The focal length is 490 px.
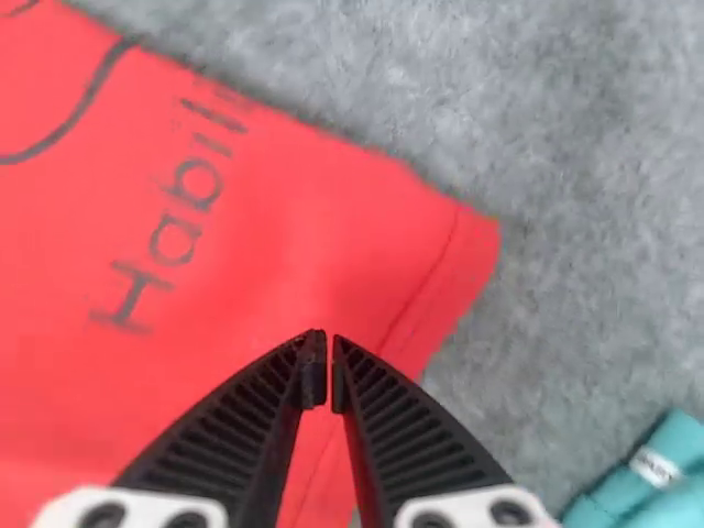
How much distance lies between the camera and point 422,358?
167mm

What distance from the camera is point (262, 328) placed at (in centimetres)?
15.0

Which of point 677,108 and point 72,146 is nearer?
point 72,146

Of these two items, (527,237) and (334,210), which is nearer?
(334,210)

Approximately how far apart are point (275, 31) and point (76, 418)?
12.9cm

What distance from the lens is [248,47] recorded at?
0.144m

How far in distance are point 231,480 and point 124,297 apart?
0.084 metres

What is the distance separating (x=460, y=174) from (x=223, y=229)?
77 millimetres

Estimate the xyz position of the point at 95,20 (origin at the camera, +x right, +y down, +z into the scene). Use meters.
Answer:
(-0.072, -0.066, 0.134)

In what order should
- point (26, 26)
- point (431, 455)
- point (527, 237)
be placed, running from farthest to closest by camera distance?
point (527, 237), point (26, 26), point (431, 455)

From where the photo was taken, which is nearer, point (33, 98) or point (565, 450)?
point (33, 98)

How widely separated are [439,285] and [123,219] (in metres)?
0.095

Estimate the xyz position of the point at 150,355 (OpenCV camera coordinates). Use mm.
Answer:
(-64, 28, 151)

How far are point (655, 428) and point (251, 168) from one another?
181 millimetres

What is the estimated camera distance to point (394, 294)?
0.509 feet

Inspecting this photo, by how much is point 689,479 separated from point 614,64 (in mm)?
145

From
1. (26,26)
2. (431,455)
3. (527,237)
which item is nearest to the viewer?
(431,455)

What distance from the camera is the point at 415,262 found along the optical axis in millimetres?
155

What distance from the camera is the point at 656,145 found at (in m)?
0.176

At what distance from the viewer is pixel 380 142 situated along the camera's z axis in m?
0.155

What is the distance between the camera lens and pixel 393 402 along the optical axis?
105 millimetres

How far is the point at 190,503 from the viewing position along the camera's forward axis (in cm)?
7.1

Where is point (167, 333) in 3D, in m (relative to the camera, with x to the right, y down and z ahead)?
(-0.059, 0.021, 0.150)
